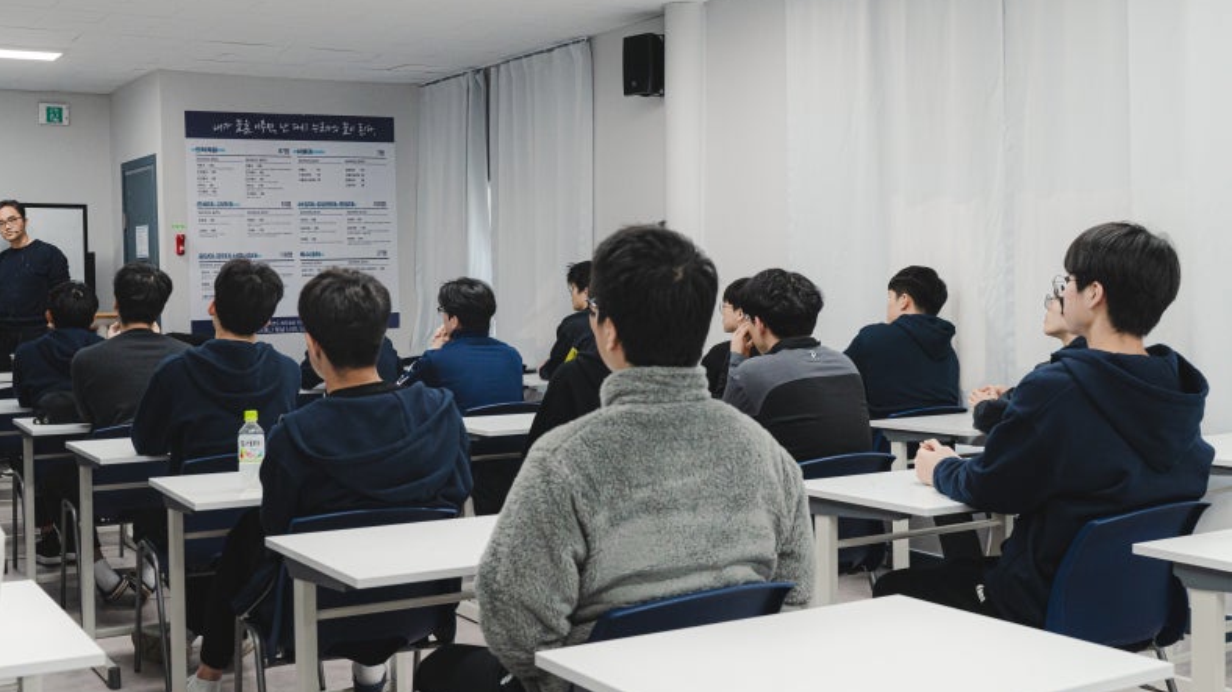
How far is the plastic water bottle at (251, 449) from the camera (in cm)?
335.4
